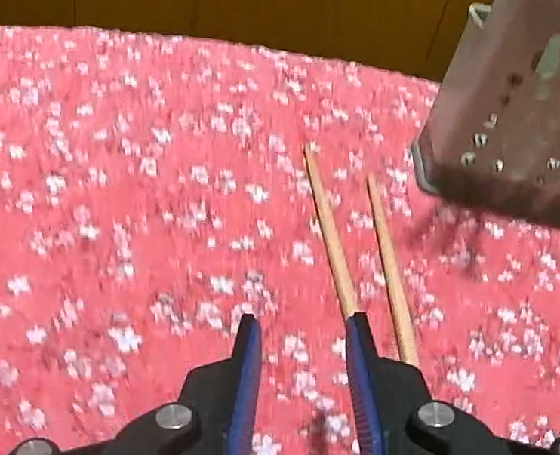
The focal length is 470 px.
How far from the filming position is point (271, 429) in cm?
16.2

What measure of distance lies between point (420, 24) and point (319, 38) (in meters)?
0.318

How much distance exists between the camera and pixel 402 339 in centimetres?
19.4

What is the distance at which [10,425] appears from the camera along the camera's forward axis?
141 millimetres

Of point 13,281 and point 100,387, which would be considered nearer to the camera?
point 100,387

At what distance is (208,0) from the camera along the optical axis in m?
1.224

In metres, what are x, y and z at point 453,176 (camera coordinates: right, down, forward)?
(0.103, -0.030, 0.260)

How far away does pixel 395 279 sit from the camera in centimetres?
21.5

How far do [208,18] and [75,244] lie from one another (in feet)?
4.071

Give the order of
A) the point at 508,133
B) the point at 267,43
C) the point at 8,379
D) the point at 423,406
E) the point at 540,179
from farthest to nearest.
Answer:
the point at 267,43 > the point at 540,179 > the point at 508,133 > the point at 8,379 > the point at 423,406

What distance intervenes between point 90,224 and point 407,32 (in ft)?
4.429

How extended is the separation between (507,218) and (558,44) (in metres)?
0.121

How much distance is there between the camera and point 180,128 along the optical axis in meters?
0.269

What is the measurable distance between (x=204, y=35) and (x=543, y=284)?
51.03 inches

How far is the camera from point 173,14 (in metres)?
1.249

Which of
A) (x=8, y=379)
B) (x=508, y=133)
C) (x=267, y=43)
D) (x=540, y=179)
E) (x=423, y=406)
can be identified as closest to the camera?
(x=423, y=406)

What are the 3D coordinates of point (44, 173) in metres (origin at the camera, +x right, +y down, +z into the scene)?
(-0.128, -0.029, 0.227)

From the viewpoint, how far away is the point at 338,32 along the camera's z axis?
132.1 centimetres

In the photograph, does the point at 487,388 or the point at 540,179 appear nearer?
the point at 487,388

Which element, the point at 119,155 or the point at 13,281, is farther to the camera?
the point at 119,155

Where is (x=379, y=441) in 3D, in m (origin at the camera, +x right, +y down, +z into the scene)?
(0.017, 0.039, 0.076)

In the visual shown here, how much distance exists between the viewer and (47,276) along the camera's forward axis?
0.615 ft

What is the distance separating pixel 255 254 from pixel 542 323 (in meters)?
0.156
